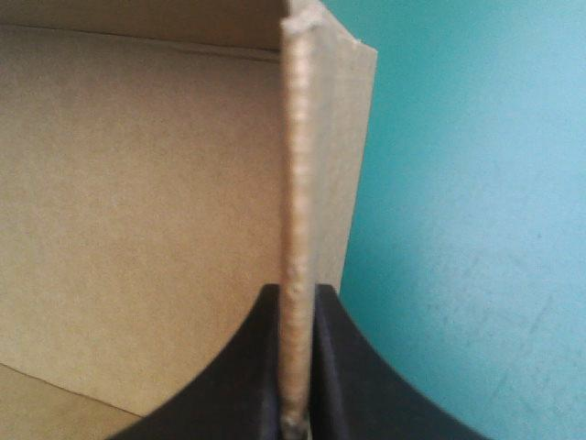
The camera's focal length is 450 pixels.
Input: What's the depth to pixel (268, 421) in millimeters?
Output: approximately 64 millimeters
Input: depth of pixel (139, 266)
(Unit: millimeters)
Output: approximately 179 millimeters
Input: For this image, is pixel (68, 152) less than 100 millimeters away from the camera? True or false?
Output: false
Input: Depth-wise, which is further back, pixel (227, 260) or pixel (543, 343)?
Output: pixel (543, 343)
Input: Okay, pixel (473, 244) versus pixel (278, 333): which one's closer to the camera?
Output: pixel (278, 333)
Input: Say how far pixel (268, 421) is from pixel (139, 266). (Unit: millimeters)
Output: approximately 128 millimeters
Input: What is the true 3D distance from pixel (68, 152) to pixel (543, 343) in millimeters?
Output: approximately 273 millimeters
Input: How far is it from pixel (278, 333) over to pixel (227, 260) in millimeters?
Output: approximately 81 millimeters
